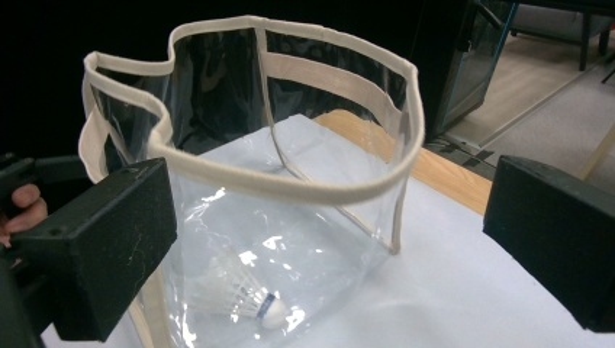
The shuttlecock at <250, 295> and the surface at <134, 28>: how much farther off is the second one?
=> 25.3cm.
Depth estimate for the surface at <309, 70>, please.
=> 32.5cm.
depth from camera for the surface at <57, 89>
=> 51.0cm.
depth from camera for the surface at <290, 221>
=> 38.2cm.
